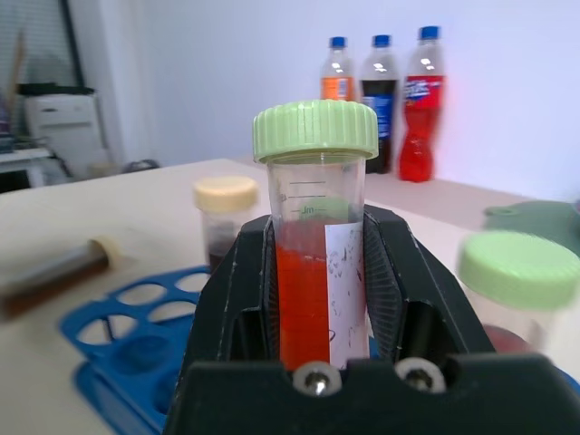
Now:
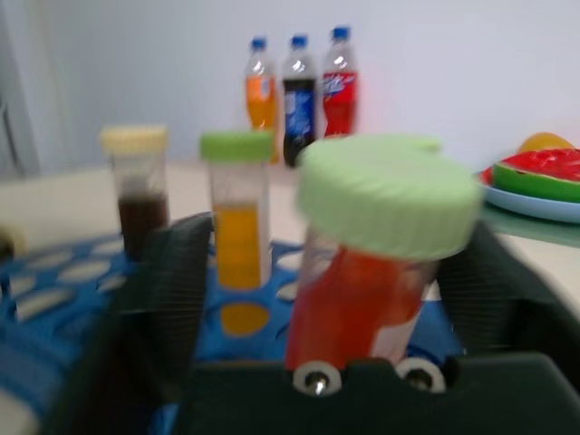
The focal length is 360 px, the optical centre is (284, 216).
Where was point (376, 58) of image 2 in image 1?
[468, 60]
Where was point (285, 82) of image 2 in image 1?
[363, 83]
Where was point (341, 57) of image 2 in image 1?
[427, 59]
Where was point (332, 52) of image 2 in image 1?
[417, 52]
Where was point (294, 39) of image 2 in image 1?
[377, 38]
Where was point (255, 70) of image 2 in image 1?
[332, 69]
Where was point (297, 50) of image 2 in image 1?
[379, 50]
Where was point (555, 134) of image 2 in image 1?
out of view
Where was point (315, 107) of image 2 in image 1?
[395, 111]
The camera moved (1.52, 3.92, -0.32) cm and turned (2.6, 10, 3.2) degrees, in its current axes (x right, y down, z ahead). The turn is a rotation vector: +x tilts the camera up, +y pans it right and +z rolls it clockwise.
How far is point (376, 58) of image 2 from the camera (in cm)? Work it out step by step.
Match in image 1: (468, 60)
Lens distortion: small
With the camera's turn undone = (468, 60) rotated by (-2.6, -10, -3.2) degrees = (385, 81)
Parallax in y = 81 - 58 = 23 px
Pixels from centre = 81 - 216 = -135 px
Depth = (focal length × move down - pixels from centre × move ahead) / parallax = (360 × 3.92 - (-135) × (-0.32)) / 23 = (1411.2 - 43.2) / 23 = 1368 / 23 = 59.5 cm
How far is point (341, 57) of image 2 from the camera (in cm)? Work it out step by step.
Match in image 1: (427, 59)
Lens distortion: small
With the camera's turn undone = (427, 59) rotated by (-2.6, -10, -3.2) degrees = (349, 80)
Parallax in y = 80 - 57 = 23 px
Pixels from centre = 80 - 216 = -136 px
Depth = (focal length × move down - pixels from centre × move ahead) / parallax = (360 × 3.92 - (-136) × (-0.32)) / 23 = (1411.2 - 43.52) / 23 = 1367.68 / 23 = 59.5 cm
